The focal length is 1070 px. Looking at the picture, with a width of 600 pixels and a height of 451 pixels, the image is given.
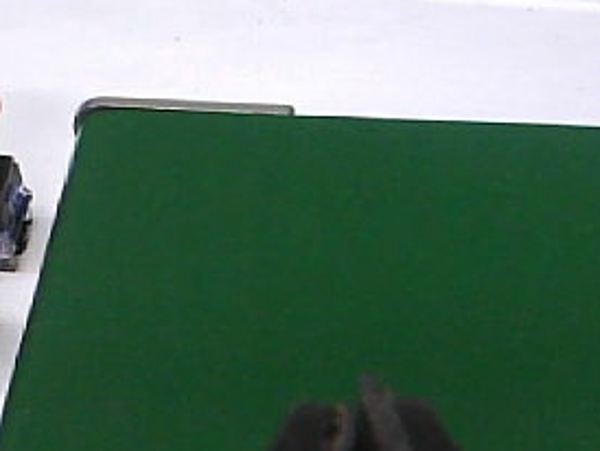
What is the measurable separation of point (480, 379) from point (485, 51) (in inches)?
9.87

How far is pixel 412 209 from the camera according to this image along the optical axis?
14.27 inches

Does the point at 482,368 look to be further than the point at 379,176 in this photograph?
No

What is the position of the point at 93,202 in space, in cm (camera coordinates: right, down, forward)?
(-6.9, -0.8, 36.3)

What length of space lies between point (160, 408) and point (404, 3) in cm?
30.8

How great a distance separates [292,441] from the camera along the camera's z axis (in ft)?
0.34

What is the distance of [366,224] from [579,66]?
21.2cm

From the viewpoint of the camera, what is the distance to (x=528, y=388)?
1.030 feet

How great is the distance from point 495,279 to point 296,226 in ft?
0.22

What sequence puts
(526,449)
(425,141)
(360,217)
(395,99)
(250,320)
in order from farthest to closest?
(395,99) → (425,141) → (360,217) → (250,320) → (526,449)

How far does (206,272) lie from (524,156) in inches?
4.80

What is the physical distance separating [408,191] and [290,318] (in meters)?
0.07

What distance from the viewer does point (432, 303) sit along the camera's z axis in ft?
1.10

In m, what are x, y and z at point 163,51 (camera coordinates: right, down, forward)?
(-0.065, -0.084, 0.519)

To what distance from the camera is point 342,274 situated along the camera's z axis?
34.3 cm

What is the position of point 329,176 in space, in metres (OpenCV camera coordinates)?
(0.010, -0.017, 0.372)

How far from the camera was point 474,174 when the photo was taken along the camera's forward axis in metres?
0.37

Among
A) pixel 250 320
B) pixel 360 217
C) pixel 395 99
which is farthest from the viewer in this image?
pixel 395 99

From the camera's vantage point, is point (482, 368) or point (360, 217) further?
point (360, 217)

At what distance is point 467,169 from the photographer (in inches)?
14.76

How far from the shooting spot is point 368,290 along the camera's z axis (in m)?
0.34

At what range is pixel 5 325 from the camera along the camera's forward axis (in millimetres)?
412
